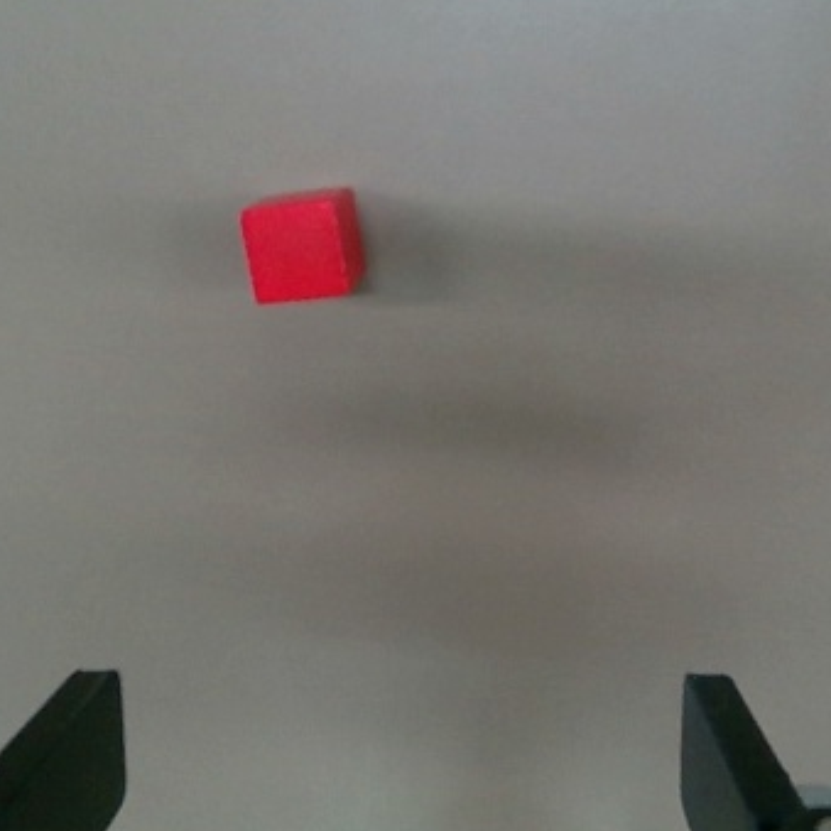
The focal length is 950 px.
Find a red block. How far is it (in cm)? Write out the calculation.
Location: (302, 239)
Edges: (295, 195), (310, 297)
Span in pixels = sqrt((310 - 295)^2 + (297 - 195)^2) = 103 px
Real span: about 5.1 cm
Depth = focal length * real span / span in pixels = 950 * 5.1 / 103 = 47.0 cm
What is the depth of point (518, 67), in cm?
48.5
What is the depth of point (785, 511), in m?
0.545
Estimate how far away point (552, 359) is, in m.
0.529
